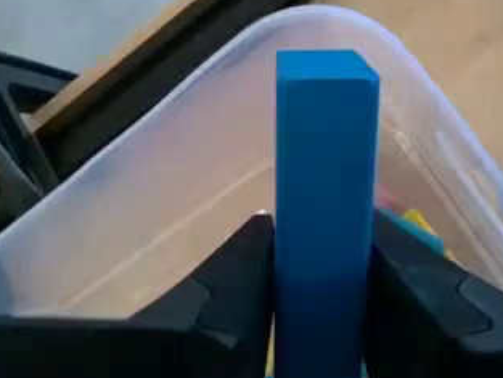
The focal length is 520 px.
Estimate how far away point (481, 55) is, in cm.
17.3
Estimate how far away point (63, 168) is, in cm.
21.4
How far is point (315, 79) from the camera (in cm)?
7.3
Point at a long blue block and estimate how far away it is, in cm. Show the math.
Location: (327, 193)
Opposite edges: (276, 237), (372, 241)
Size in the image = √((372 - 276)² + (241 - 237)²) = 96 px
Real size ≈ 1.4 cm
Distance = focal length × real size / size in the image = 520 × 1.4 / 96 = 7.6 cm
